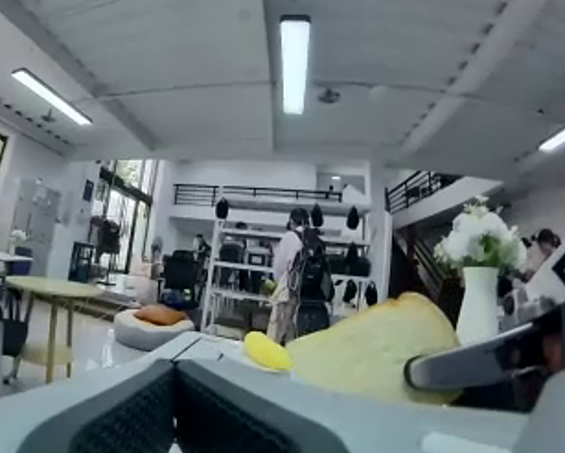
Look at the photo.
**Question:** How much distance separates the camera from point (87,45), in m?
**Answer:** 1.908 m.

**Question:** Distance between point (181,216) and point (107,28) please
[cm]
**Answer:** 359.1 cm.

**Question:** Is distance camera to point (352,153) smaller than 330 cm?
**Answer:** No.

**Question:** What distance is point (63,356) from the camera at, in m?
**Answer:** 1.250 m.

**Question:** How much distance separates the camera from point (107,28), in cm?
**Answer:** 178.8 cm.

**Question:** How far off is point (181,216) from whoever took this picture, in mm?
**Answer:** 4960 mm.

